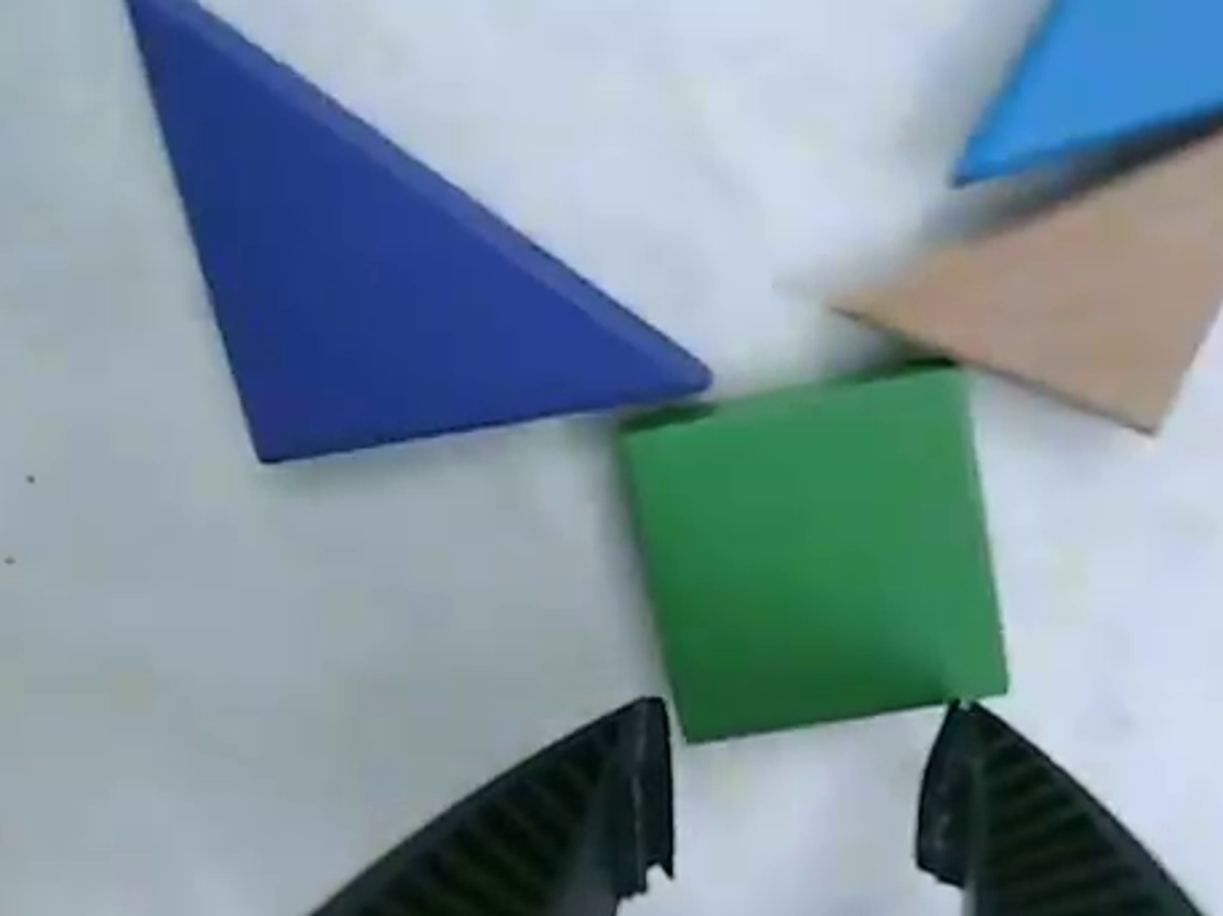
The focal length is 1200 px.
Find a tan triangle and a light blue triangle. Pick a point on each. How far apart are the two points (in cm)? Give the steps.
Tan triangle: at (1112, 276), depth ≈ 11.1 cm
Light blue triangle: at (1205, 25), depth ≈ 10.2 cm
Offset across the image ≈ 2.0 cm
Depth offset = 11.1 − 10.2 = 0.9 cm
Distance = √(offset across the image² + depth offset²) = √(2.0² + 0.9²) = 2.2 cm
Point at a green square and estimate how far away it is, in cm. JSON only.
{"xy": [815, 546], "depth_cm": 12.2}
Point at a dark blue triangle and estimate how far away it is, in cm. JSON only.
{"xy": [364, 249], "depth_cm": 11.5}
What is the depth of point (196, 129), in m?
0.113
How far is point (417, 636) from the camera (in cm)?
13.8
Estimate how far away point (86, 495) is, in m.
0.135
